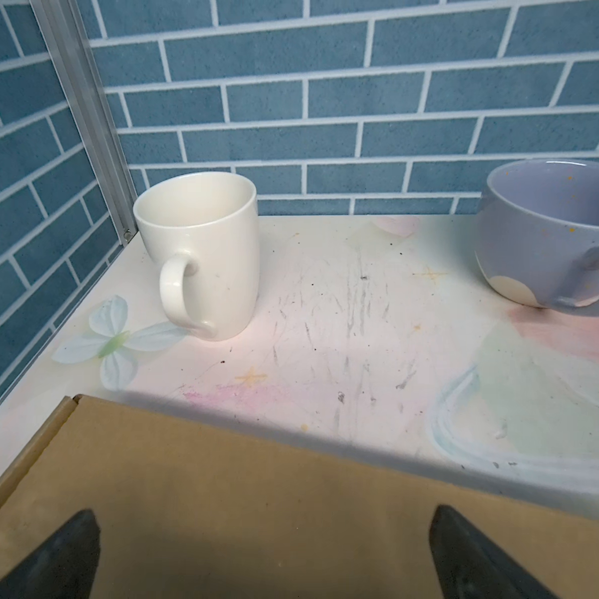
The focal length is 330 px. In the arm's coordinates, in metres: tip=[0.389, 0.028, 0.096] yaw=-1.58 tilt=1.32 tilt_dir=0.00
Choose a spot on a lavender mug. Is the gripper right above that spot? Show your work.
Lavender mug: pixel (575, 275)
Spot straight below the gripper: (264, 566)
Error right in the image ~ 0.210 m
Error up in the image ~ 0.147 m
Image right, in the arm's axes = (cos(yaw), sin(yaw)) = (cos(-1.58), sin(-1.58)) = (-0.009, -1.000)
Image up, in the arm's axes = (-sin(yaw), cos(yaw)) = (1.000, -0.009)
Move = error right * image right + error up * image up = 0.210 * (-0.009, -1.000) + 0.147 * (1.000, -0.009) = (0.145, -0.211) m
Target = tip + move = (0.389, 0.028) + (0.145, -0.211) = (0.534, -0.183) m
Distance to move = sqrt(0.145**2 + (-0.211)**2) = 0.256 m
Lined up (within 0.02 m)? 0.256 >= 0.02, so no
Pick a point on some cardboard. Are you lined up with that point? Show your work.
Cardboard: pixel (229, 514)
Spot straight below the gripper: (264, 566)
Error right in the image ~ -0.013 m
Error up in the image ~ 0.017 m
Image right, in the arm's axes = (cos(yaw), sin(yaw)) = (cos(-1.58), sin(-1.58)) = (-0.009, -1.000)
Image up, in the arm's axes = (-sin(yaw), cos(yaw)) = (1.000, -0.009)
Move = error right * image right + error up * image up = -0.013 * (-0.009, -1.000) + 0.017 * (1.000, -0.009) = (0.017, 0.013) m
Target = tip + move = (0.389, 0.028) + (0.017, 0.013) = (0.406, 0.041) m
Distance to move = sqrt(0.017**2 + 0.013**2) = 0.021 m
Lined up (within 0.02 m)? 0.021 >= 0.02, so no
